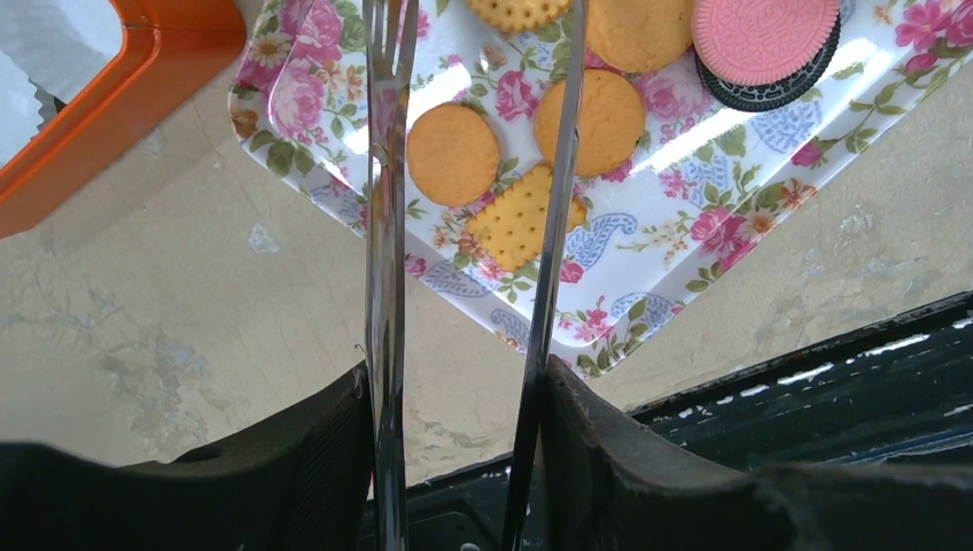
vector from the fingertips to the yellow patterned cookie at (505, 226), camera axes (x right, y down, z forward), in mm?
(13, -49, 71)
